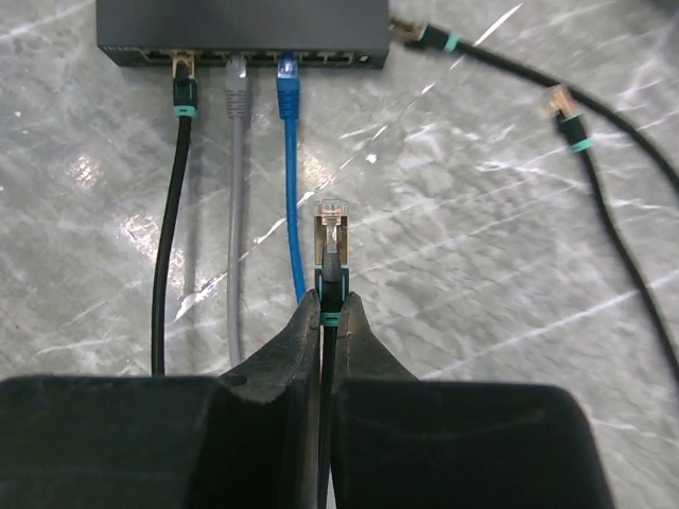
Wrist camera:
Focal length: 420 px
distance camera pixel (144, 330) Around 24.7 cm
distance camera pixel (114, 67) Around 24.4 cm
distance camera pixel (167, 188) Around 24.7 cm
distance camera pixel (454, 250) Around 26.1 cm
